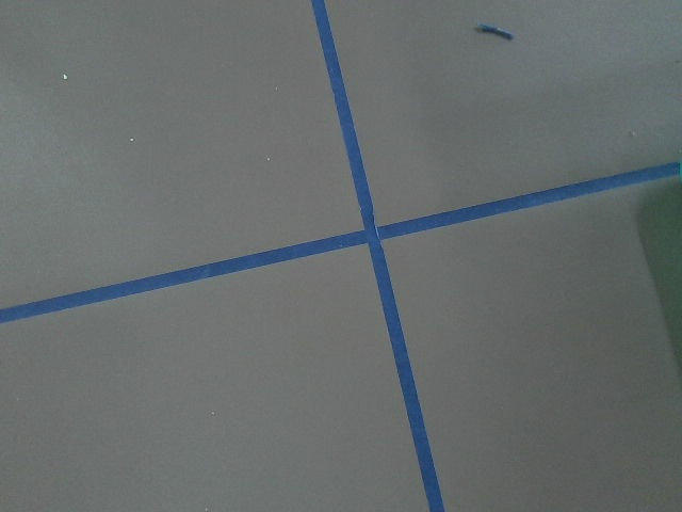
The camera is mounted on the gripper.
<question>how far is it point <252, 309> to point <630, 195>
Report lengths in cm. A rough figure will do. Digits only.</question>
<answer>29</answer>
<question>What's the camera depth reading for point <252, 309> in cm? A rough figure will do. Digits only.</question>
<answer>36</answer>
<question>How far off is point <395, 424> from whoever took this picture in cm? A rough figure will do. Digits only.</question>
<answer>35</answer>
<question>How far back from the lens is point <405, 347> in cm? A rough figure will do. Digits only.</question>
<answer>35</answer>
<question>Could you estimate how far point <630, 195> is from the camera in cm? A rough figure will do. Digits only.</question>
<answer>37</answer>
